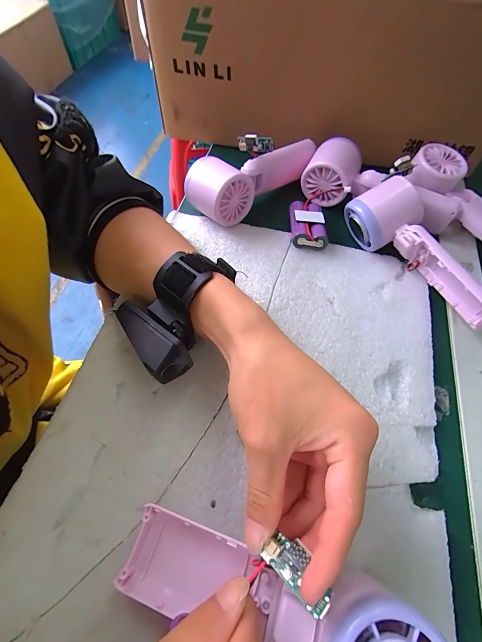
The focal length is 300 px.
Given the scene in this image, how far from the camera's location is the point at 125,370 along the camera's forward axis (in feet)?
0.81

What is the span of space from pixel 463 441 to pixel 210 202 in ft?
1.00

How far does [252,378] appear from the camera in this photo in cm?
16.5

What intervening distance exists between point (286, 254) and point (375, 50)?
7.10 inches

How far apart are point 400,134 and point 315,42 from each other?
15.5cm

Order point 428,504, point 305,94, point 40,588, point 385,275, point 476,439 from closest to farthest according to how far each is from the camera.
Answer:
point 40,588, point 428,504, point 476,439, point 385,275, point 305,94

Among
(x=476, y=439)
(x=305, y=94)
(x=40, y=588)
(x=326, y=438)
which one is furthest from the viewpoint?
(x=305, y=94)

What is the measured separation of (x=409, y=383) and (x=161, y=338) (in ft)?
0.66

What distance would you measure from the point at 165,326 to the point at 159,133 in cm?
209.0

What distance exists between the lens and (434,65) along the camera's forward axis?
0.24 meters

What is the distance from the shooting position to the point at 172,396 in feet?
0.78

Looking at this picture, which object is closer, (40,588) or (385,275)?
(40,588)

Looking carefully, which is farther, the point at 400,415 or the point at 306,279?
the point at 306,279

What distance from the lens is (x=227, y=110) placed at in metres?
0.37

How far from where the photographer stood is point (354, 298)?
28.6cm

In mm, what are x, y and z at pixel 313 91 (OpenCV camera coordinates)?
(90, -287, 379)

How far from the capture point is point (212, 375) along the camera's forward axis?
0.25m

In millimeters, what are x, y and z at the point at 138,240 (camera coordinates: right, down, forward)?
(-79, -62, 234)

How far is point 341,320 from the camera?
276 millimetres

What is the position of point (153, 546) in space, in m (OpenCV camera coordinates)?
(-0.053, 0.136, 0.183)

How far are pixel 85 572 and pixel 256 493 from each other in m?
0.12

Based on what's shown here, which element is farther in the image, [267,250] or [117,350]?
[267,250]

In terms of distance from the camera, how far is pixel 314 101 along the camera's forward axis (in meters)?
0.40
